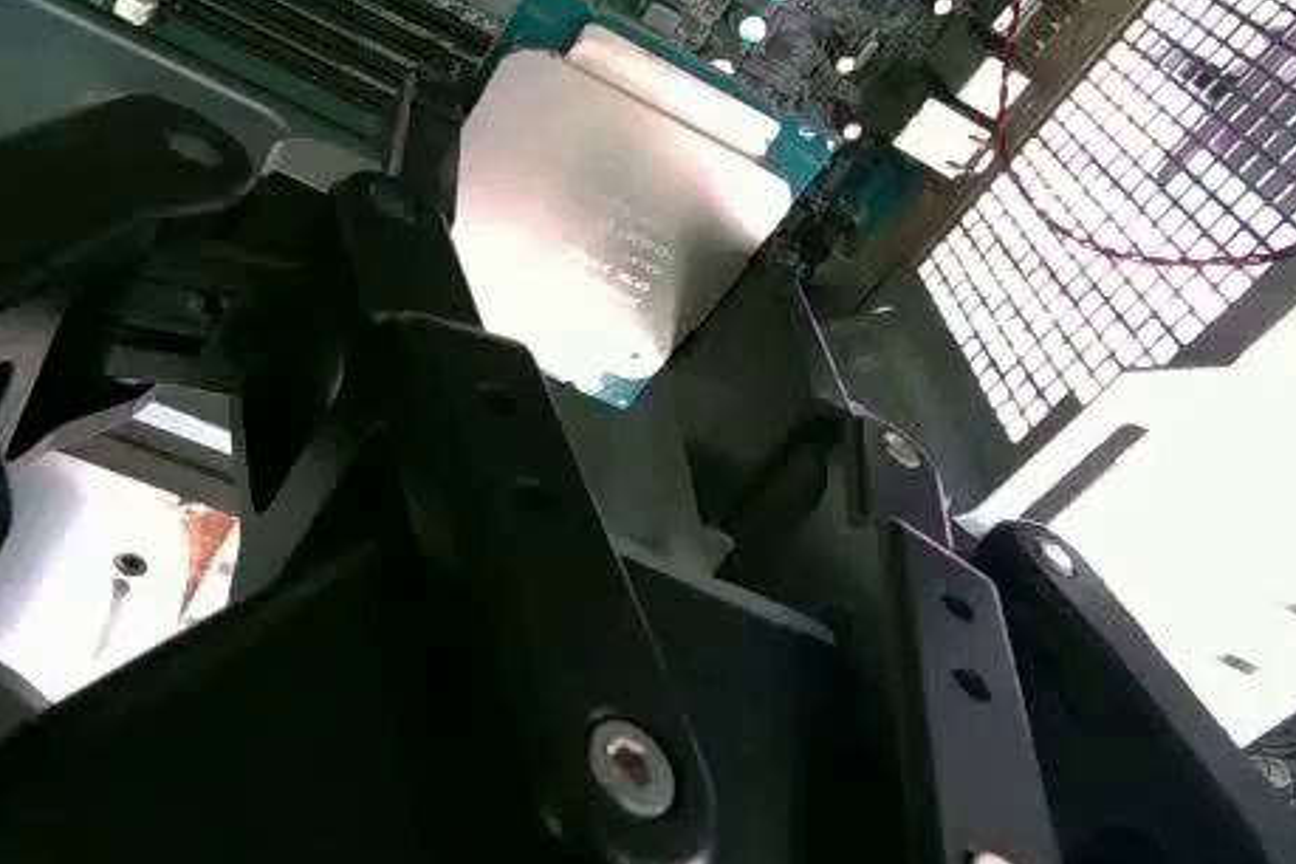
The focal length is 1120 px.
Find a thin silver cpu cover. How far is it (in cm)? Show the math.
Location: (619, 184)
Endpoints: (463, 140), (730, 282)
Size in pixels = √((730 - 463)² + (282 - 140)²) = 302 px
Actual size ≈ 4.1 cm
Distance = focal length × actual size / size in pixels = 1120 × 4.1 / 302 = 15.2 cm
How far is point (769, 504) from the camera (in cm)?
12.3
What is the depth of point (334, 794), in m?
0.063
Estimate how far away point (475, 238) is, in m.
0.151
